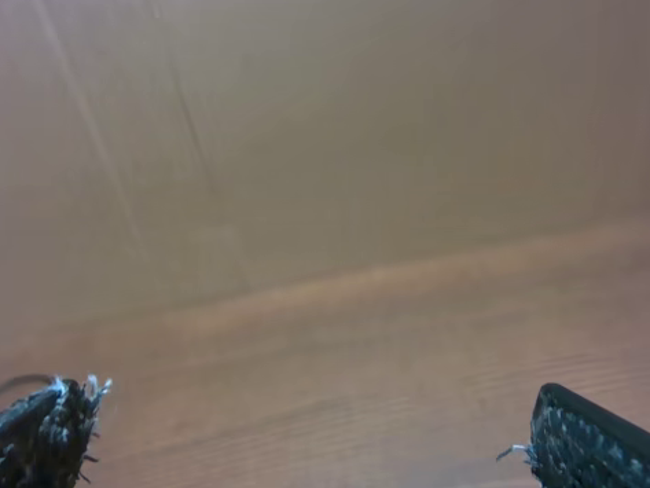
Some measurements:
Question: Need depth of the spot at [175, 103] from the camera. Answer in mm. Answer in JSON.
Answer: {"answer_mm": 596}

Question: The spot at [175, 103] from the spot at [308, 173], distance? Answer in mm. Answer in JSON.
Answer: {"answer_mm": 204}

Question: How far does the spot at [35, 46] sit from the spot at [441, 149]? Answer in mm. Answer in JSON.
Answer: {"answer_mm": 555}

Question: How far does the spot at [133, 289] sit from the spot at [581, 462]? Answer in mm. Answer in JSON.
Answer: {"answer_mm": 742}

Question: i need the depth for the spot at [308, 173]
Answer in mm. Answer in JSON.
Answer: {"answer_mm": 642}

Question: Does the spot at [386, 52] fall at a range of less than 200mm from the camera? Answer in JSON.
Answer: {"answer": false}

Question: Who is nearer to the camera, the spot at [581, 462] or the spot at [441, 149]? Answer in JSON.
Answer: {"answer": "spot at [581, 462]"}

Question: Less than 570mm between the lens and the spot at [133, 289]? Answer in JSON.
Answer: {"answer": false}

